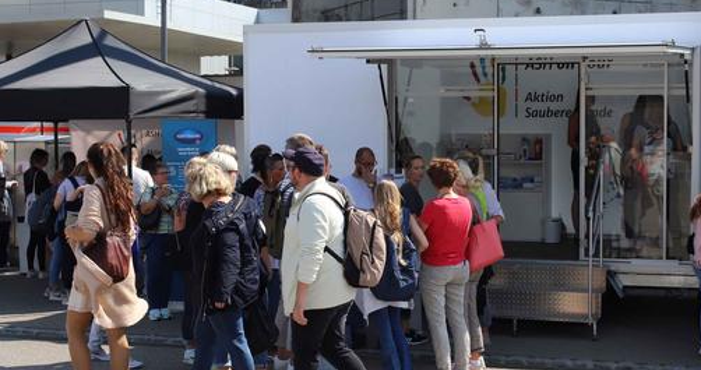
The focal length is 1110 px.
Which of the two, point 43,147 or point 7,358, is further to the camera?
point 43,147

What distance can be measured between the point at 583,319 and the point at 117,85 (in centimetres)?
513

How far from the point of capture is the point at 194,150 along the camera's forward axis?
12.2 metres

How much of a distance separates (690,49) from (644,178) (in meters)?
1.37

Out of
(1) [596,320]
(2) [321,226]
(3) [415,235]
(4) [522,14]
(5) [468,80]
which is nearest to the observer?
(2) [321,226]

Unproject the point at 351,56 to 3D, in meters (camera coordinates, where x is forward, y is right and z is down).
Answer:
(9.84, 0.01, -1.14)

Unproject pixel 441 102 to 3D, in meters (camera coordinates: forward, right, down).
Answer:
(11.58, 0.96, -0.86)

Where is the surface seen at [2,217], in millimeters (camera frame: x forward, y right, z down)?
(15082, -4691, 430)

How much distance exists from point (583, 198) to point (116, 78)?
16.2 feet

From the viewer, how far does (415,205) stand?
8.93 meters

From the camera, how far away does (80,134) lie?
14.4m

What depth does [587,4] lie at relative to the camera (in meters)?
17.0

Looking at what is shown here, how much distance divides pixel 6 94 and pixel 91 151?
198 inches

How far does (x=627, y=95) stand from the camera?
35.0 feet

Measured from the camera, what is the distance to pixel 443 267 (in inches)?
315

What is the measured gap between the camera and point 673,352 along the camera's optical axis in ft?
30.6

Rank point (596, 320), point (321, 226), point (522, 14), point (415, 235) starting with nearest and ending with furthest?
point (321, 226), point (415, 235), point (596, 320), point (522, 14)

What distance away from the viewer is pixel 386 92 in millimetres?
10709

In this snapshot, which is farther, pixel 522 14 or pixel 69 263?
pixel 522 14

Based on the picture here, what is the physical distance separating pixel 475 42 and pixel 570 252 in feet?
8.36

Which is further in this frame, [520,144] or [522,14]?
[522,14]

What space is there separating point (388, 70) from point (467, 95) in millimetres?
1305

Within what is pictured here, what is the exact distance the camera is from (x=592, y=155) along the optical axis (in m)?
10.7
